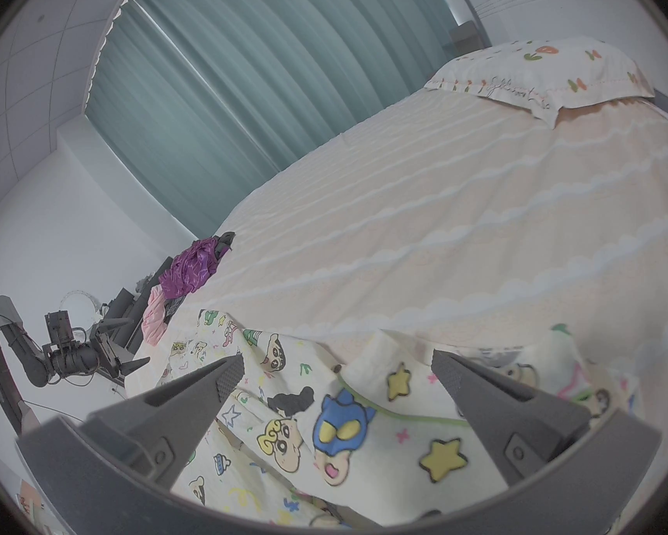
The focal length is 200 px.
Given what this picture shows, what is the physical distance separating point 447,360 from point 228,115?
186.3cm

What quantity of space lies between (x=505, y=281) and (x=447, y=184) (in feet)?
0.506

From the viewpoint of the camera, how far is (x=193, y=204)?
1.933 meters

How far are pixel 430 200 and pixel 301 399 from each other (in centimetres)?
25.5

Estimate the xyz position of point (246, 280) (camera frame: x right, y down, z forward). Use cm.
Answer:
(-17.9, 2.7, 39.0)

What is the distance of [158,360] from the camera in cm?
44.6

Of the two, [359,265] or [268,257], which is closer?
[359,265]

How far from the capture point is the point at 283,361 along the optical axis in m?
0.198

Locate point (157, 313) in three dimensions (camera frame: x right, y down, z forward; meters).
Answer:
(-0.654, 0.177, 0.587)

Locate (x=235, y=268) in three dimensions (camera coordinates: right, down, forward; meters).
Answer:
(-0.250, 0.004, 0.483)

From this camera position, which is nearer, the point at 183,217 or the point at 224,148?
the point at 224,148

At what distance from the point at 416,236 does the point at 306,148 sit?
1488mm

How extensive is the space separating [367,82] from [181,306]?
1562mm

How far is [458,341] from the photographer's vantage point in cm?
12.1

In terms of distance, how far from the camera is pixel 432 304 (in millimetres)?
149

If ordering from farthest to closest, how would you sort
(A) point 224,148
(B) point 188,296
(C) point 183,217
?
(C) point 183,217 > (A) point 224,148 > (B) point 188,296

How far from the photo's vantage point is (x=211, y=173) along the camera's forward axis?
1.610 metres

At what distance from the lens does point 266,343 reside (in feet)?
0.738

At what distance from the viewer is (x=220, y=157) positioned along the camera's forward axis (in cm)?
148.2

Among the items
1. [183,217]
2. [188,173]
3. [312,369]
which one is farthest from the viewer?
[183,217]

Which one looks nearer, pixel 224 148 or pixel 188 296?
pixel 188 296

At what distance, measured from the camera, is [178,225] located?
2.175m

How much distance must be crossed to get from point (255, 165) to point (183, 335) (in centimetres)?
152.8
